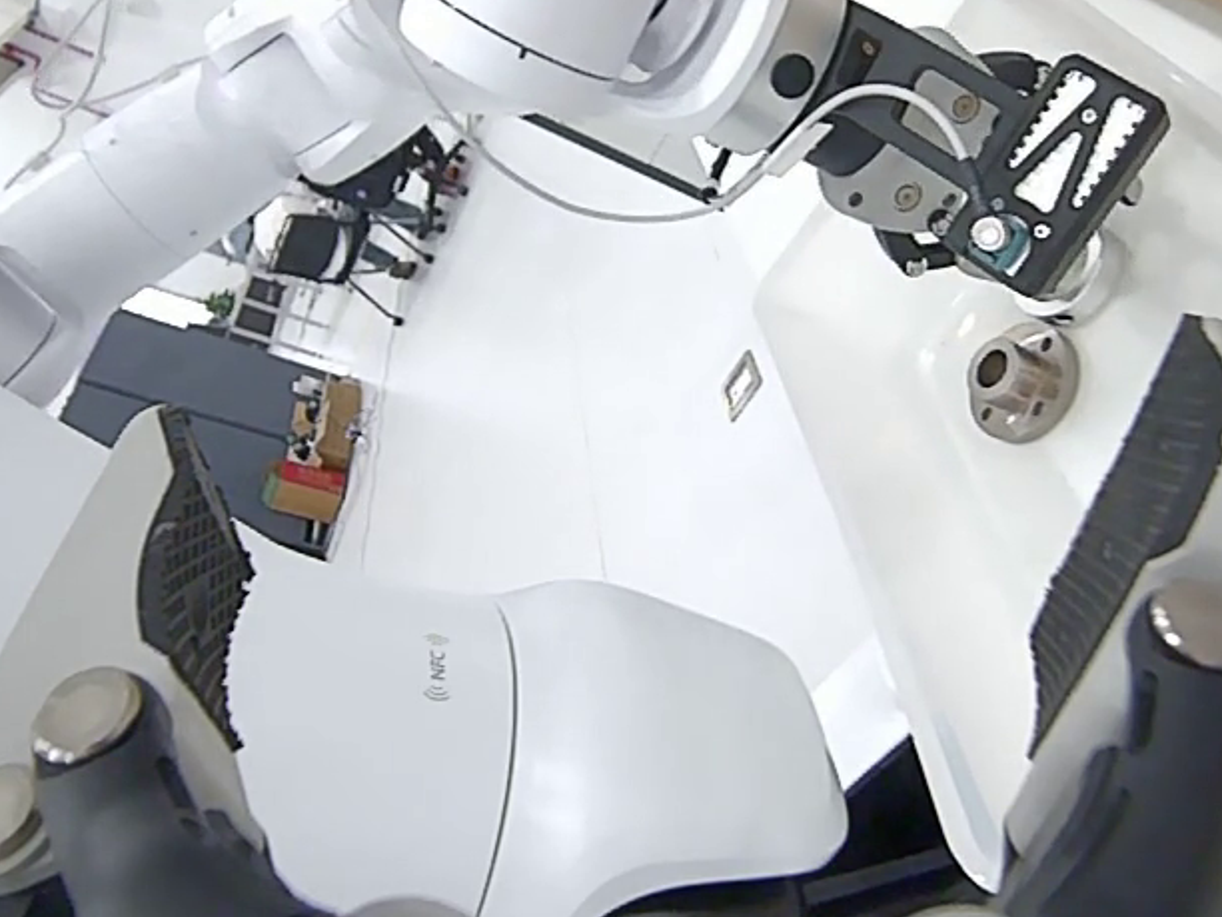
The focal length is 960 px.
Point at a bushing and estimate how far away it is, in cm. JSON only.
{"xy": [1021, 378], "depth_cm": 41.4}
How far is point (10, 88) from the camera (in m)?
5.739
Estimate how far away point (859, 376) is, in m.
0.472
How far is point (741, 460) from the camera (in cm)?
209.8
